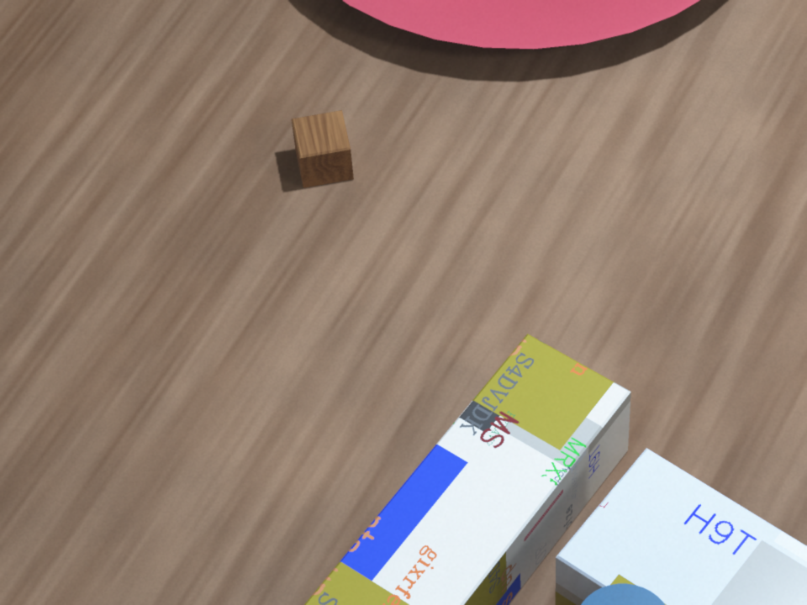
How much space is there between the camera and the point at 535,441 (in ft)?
2.762

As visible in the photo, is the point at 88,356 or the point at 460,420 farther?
the point at 88,356

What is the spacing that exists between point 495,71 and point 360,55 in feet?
0.184

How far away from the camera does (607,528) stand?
0.806 meters

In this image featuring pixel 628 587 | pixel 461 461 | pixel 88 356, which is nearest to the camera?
pixel 628 587

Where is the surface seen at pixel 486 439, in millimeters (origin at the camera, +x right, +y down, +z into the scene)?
(29, 47, 843)

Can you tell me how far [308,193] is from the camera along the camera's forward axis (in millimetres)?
960

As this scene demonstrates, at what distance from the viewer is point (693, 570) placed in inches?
31.32

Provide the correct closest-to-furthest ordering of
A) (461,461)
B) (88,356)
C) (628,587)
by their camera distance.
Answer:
(628,587)
(461,461)
(88,356)

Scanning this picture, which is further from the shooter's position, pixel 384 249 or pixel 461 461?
pixel 384 249

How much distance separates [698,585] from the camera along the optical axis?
31.20 inches

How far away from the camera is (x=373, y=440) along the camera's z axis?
89.3 cm

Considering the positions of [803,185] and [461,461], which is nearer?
[461,461]

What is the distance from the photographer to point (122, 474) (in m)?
0.890

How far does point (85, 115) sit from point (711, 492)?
0.322m

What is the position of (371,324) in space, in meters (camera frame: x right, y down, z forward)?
(-0.012, 0.008, 0.922)

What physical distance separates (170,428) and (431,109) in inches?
6.97

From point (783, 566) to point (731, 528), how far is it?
0.021 m

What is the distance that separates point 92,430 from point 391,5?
220 millimetres

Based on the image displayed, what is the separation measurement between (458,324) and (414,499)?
10.8 centimetres

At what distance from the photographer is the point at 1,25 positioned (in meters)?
1.018

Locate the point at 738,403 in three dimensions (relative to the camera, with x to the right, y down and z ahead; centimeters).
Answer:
(12.3, 3.7, 89.5)

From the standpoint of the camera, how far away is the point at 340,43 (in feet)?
3.292
